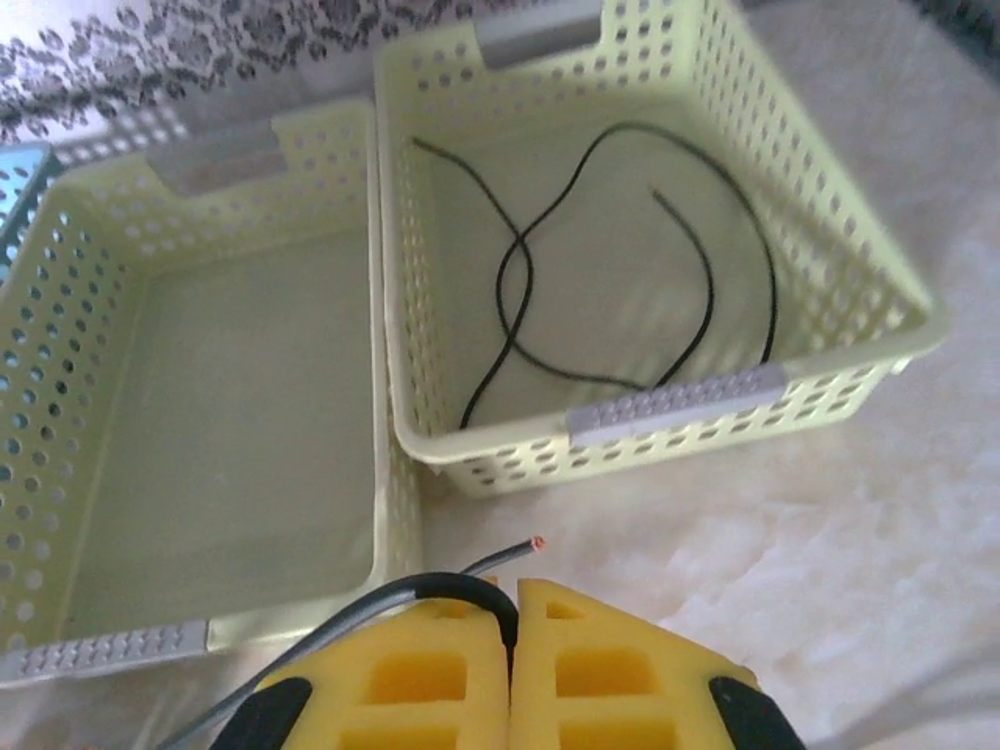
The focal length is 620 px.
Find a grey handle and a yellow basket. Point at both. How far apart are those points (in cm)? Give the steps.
Grey handle: pixel (667, 407), depth: about 22.3 cm
Yellow basket: pixel (682, 66), depth: about 41.0 cm
Gap across the image: about 22.9 cm
Depth gap = 41.0 - 22.3 = 18.7 cm
Total distance = sqrt(gap across the image^2 + depth gap^2) = sqrt(22.9^2 + 18.7^2) = 29.6 cm
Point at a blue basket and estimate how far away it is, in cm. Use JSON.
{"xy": [28, 167], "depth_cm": 40.6}
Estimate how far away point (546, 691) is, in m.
0.062
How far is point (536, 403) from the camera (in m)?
0.323
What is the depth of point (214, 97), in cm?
49.6
